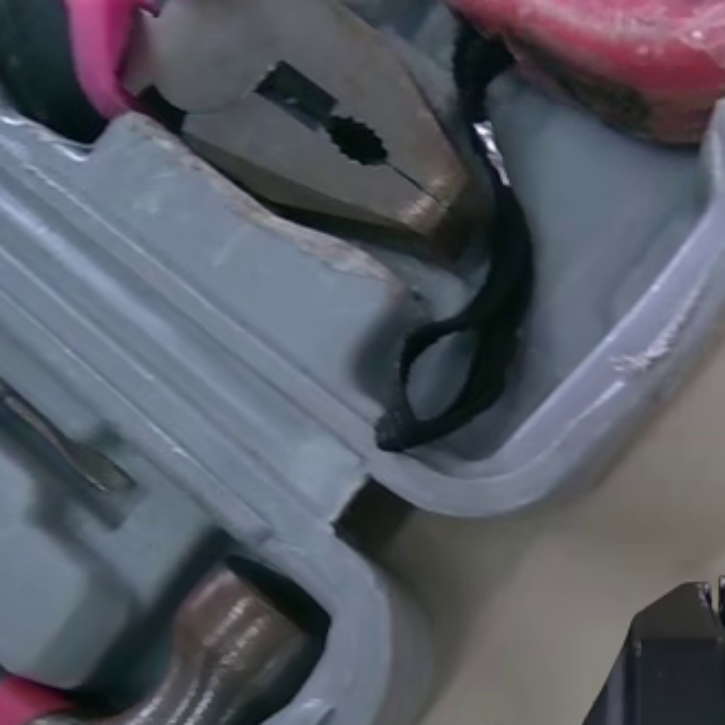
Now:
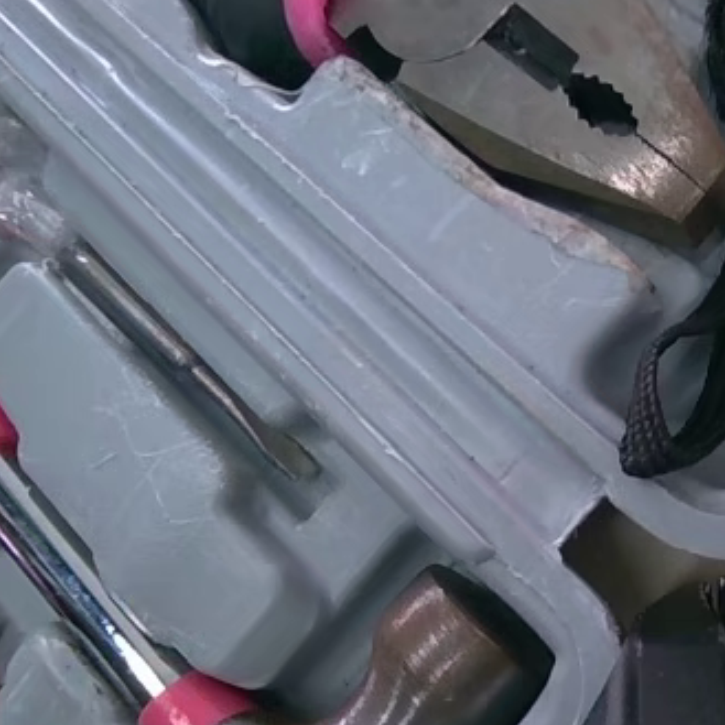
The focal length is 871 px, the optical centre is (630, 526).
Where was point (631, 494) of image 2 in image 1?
[389, 468]
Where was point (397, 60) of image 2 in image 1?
[181, 112]
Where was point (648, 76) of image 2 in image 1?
[395, 114]
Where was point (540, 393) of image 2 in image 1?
[312, 390]
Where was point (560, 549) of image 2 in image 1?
[333, 524]
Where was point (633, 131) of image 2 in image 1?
[384, 161]
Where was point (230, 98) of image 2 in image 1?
[30, 152]
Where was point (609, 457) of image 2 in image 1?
[367, 437]
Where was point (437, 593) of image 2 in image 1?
[229, 577]
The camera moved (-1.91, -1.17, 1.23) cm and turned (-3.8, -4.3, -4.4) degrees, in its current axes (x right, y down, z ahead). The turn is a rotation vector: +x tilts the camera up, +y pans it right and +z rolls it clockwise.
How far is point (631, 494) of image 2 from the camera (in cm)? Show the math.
Match in image 1: (389, 468)
Lens distortion: small
Without the rotation = (389, 468) rotated by (3.8, 4.3, 4.4) degrees = (464, 395)
Parallax in x = 464 − 631 = -167 px
Pixels from centre = 464 − 630 = -166 px
Depth = (focal length × move right − pixels from centre × move ahead) / parallax = (871 × (-1.91) − (-166) × 1.23) / (-167) = (-1663.61 − (-204.18)) / (-167) = -1459.43 / (-167) = 8.7 cm
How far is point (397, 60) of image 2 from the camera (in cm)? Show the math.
Match in image 1: (181, 112)
Lens distortion: small
Without the rotation = (181, 112) rotated by (3.8, 4.3, 4.4) degrees = (281, 23)
Parallax in x = 281 − 397 = -116 px
Pixels from centre = 281 − 630 = -349 px
Depth = (focal length × move right − pixels from centre × move ahead) / parallax = (871 × (-1.91) − (-349) × 1.23) / (-116) = (-1663.61 − (-429.27)) / (-116) = -1234.34 / (-116) = 10.6 cm
